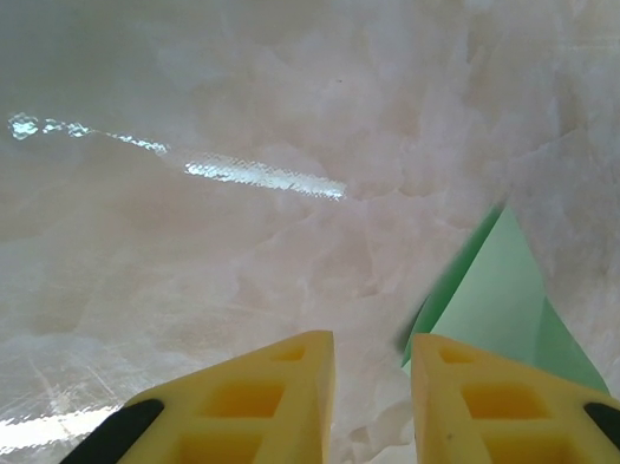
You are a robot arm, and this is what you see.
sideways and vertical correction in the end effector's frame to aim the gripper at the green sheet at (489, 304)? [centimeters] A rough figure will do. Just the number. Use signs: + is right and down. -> 6, 10
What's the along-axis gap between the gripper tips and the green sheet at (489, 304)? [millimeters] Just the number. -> 131
